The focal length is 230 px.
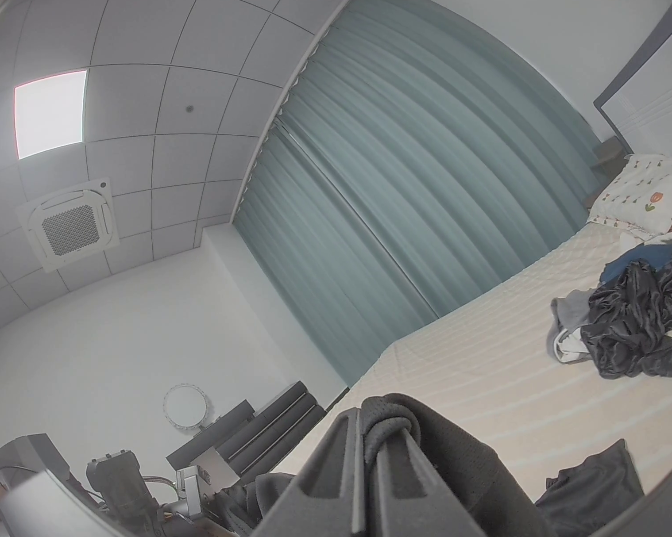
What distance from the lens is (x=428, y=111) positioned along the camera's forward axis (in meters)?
1.386

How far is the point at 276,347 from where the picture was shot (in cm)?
265.8

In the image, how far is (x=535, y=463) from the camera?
0.669 ft

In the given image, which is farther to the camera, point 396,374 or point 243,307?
point 243,307

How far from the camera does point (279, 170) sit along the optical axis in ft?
8.038

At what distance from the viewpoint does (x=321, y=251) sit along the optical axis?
2380mm

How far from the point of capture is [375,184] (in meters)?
1.807

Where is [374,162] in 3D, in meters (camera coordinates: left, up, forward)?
(-0.295, 0.858, 1.760)

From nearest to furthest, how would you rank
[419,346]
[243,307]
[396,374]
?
[396,374] < [419,346] < [243,307]

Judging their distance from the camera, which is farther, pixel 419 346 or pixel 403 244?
pixel 403 244

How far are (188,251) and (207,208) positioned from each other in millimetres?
779

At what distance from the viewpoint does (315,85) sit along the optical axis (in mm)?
1871

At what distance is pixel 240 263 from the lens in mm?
3034

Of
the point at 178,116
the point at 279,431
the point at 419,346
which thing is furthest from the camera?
the point at 279,431

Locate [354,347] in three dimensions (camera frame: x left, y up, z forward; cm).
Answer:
(-20.0, -89.6, 249.0)

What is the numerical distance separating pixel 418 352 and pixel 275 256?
223.4 cm

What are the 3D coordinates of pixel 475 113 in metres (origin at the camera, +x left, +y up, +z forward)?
(-0.885, 1.057, 1.201)

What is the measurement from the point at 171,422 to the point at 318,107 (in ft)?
11.250

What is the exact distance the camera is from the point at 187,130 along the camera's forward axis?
5.808ft

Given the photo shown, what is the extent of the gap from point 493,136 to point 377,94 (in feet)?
3.081

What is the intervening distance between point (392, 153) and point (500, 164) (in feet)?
2.575

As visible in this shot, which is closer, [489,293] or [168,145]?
[489,293]

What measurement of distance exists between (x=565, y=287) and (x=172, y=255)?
3.911m
